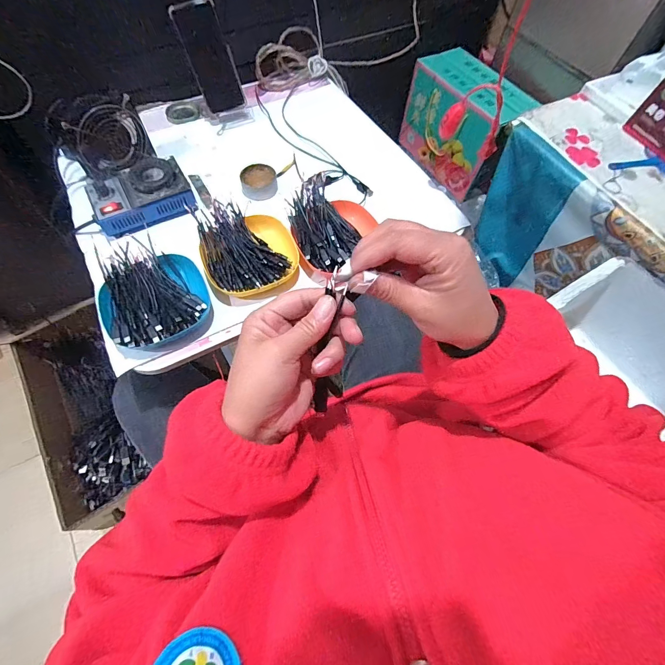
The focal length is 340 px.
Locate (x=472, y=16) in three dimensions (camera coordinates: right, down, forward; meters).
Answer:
(0.360, -0.815, 0.874)

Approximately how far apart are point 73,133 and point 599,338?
1.050 m

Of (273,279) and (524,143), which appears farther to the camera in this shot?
(524,143)

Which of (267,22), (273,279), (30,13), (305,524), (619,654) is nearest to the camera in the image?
(619,654)

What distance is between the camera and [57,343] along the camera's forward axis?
81.3 cm

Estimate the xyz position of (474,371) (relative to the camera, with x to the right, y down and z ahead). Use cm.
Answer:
(11.4, 3.1, 27.0)

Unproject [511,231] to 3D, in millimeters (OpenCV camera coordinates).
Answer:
(435, -246, 823)

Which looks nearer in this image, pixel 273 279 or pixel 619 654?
pixel 619 654

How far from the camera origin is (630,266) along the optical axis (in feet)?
2.050

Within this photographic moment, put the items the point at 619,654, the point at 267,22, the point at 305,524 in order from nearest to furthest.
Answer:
the point at 619,654, the point at 305,524, the point at 267,22

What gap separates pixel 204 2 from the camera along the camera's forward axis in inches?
23.22

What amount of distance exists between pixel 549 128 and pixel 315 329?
73.9 cm

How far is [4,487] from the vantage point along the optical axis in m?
0.913

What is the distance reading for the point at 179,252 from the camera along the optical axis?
0.503 m

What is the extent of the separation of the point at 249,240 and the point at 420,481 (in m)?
0.416

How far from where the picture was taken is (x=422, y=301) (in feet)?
0.800

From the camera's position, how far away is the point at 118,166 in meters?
0.584

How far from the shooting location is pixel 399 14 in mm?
789

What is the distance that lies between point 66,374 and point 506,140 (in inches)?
45.21

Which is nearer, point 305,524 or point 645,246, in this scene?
point 305,524

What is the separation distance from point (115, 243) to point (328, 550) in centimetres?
48.8

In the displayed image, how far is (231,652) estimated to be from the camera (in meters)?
0.186

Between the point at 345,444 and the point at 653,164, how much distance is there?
79.7cm
